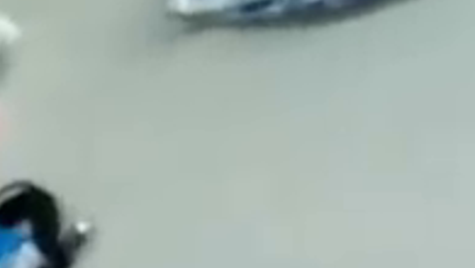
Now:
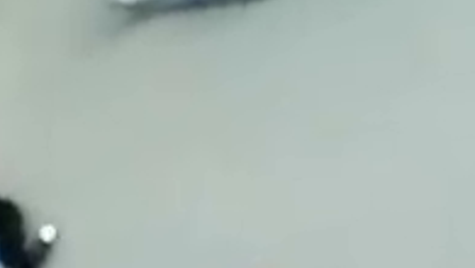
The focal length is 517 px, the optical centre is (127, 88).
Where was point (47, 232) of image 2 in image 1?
[83, 224]
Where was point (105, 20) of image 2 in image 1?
[160, 28]
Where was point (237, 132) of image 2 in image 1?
[286, 146]
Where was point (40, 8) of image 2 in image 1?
[88, 8]
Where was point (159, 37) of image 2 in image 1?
[213, 50]
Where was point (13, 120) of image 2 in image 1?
[53, 113]
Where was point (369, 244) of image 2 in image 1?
[403, 258]
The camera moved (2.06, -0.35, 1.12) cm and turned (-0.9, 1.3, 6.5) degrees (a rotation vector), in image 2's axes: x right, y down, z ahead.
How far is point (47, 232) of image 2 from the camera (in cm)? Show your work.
Same point in image 1: (83, 224)
Lens distortion: too large to triangulate
Depth by eye: about 25.8 cm
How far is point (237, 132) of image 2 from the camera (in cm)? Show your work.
Same point in image 1: (286, 146)
Lens distortion: too large to triangulate
Depth by eye: about 19.6 cm
